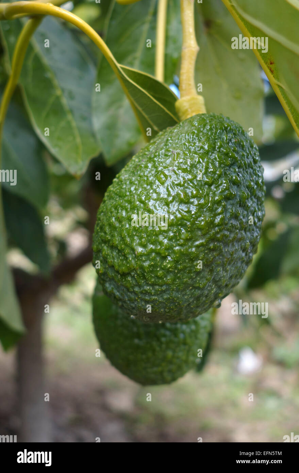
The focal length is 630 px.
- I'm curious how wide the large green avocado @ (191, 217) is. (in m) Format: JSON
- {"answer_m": 0.072}
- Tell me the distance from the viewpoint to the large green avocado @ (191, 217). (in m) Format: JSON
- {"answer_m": 0.280}
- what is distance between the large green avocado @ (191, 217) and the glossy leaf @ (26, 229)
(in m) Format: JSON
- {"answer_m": 0.314}
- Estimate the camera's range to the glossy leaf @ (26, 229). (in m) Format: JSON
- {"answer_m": 0.566}
